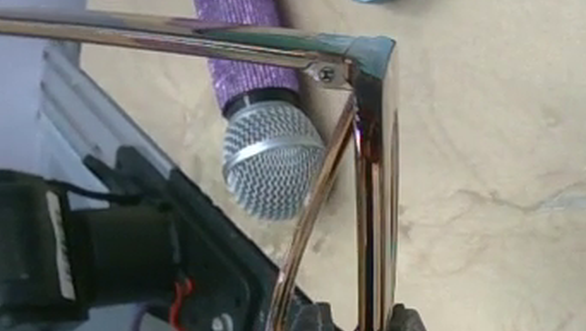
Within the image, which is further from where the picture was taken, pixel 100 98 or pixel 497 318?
pixel 100 98

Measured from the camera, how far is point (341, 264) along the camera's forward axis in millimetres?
367

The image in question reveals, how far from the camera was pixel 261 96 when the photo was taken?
1.191ft

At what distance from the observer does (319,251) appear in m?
0.381

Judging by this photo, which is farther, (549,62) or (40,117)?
(40,117)

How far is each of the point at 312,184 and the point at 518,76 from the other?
0.115 meters

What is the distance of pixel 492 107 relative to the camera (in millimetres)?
286

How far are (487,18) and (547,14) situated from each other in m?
0.029

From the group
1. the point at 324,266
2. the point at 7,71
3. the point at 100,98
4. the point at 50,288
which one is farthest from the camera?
the point at 7,71

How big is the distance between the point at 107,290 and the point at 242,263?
0.275 feet

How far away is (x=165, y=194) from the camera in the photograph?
503mm

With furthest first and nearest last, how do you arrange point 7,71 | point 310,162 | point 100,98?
point 7,71 > point 100,98 > point 310,162

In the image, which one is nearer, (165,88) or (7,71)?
(165,88)

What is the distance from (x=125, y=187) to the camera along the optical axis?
54.9 centimetres

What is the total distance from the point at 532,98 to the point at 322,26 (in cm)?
13.4

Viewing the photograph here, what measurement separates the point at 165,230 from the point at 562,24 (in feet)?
0.949

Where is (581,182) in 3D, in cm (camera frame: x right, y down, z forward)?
(10.1, 0.6, 25.2)

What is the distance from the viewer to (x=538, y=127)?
0.267m

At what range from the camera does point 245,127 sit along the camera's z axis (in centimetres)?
35.2

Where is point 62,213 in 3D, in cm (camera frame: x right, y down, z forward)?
(-12.9, 2.8, 43.3)

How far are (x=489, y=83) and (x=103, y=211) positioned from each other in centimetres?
26.6

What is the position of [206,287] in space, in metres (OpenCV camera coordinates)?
(-0.052, 0.075, 0.459)

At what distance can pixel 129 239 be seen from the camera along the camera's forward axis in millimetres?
455
